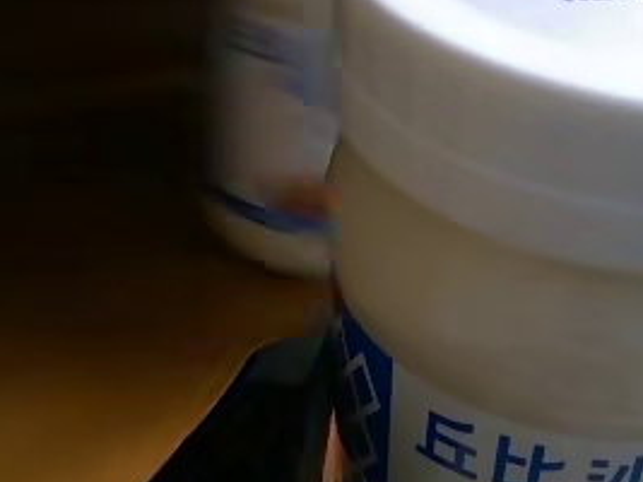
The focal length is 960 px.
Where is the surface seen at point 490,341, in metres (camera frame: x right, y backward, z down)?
(0.013, -0.074, 0.008)

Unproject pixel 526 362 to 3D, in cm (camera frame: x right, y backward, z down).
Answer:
(1.6, -7.4, 1.0)

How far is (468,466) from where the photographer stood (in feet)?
0.272

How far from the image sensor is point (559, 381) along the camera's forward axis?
0.073m

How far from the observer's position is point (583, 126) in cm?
6.1

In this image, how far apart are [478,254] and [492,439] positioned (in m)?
0.018

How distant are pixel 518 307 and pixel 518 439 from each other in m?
0.014

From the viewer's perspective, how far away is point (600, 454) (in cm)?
7.6

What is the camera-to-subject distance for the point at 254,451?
8.5 cm

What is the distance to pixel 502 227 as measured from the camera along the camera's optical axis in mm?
68

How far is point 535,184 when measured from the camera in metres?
0.065

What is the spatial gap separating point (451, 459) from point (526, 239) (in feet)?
0.084

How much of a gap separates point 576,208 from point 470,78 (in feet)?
0.038

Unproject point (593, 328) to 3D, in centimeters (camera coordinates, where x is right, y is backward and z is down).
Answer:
(2.1, -7.0, 0.7)

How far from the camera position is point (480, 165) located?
0.067 meters

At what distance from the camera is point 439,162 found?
69 mm
